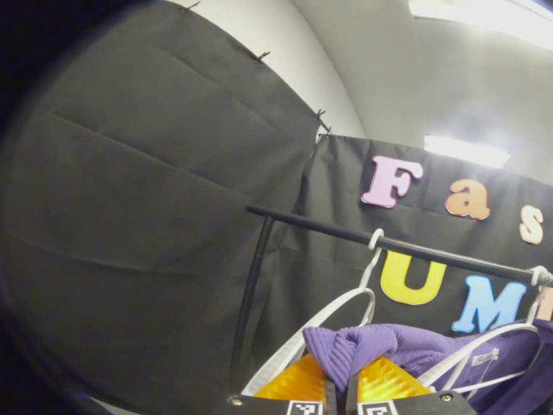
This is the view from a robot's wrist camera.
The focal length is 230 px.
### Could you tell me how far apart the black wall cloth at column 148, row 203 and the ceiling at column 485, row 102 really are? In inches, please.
118.2 in.

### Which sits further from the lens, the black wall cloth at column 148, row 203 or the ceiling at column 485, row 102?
The ceiling.

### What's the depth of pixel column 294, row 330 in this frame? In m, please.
0.987 m.

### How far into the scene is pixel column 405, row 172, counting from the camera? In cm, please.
120.9 cm.

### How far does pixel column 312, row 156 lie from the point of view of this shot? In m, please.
1.507 m.

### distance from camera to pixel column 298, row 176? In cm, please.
141.2 cm.

